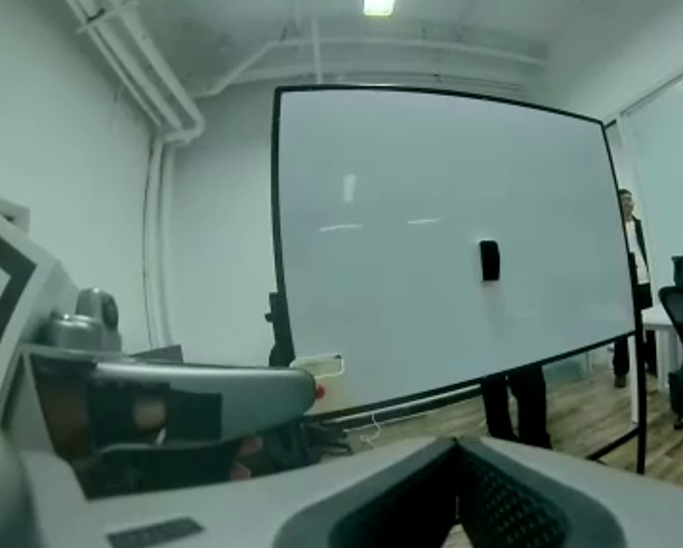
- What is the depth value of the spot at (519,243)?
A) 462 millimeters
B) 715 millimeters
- B
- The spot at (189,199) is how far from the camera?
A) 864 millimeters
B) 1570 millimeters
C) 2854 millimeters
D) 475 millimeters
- C
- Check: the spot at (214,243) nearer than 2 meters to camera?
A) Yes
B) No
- B
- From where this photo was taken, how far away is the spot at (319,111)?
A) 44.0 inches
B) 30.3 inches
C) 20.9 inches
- B
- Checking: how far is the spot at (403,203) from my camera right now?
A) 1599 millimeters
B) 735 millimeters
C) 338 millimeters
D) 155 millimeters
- B
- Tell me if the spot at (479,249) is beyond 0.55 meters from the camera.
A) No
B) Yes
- B
